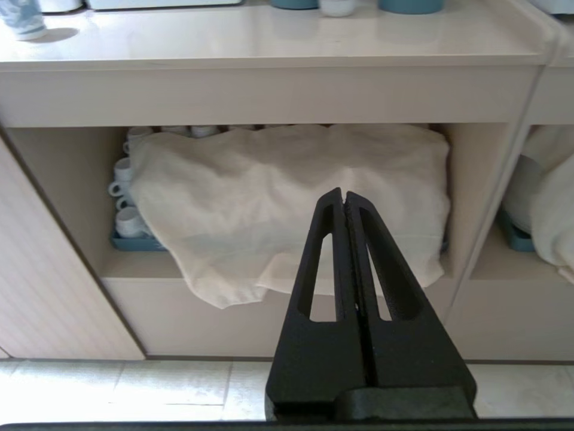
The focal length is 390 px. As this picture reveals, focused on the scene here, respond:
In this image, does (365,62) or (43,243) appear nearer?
(365,62)

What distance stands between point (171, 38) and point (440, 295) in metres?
0.737

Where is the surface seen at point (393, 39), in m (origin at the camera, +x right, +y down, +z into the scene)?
(0.156, -0.255, 0.555)

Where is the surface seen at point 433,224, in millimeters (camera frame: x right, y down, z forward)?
(316, 19, 813)

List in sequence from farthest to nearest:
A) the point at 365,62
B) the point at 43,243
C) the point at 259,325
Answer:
the point at 259,325 → the point at 43,243 → the point at 365,62

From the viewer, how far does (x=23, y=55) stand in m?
0.580

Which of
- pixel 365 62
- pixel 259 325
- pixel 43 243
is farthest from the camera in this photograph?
pixel 259 325

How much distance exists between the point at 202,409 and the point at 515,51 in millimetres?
1052

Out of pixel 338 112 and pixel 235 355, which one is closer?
pixel 338 112

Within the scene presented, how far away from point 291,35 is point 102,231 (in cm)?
61.8

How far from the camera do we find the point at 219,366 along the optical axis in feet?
3.644

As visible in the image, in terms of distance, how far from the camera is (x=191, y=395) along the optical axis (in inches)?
41.87

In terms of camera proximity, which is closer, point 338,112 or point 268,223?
point 338,112

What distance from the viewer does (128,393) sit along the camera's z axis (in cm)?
108.5

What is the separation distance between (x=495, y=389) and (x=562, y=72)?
85.3 cm

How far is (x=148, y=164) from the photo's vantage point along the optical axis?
886mm

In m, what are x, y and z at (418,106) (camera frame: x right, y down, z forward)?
(0.194, -0.159, 0.555)

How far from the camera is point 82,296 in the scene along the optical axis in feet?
3.021

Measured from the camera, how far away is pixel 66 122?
2.055ft

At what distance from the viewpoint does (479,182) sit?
68.6 cm

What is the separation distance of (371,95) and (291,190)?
302 mm

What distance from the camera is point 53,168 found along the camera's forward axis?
2.471 feet

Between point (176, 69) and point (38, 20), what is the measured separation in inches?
10.30
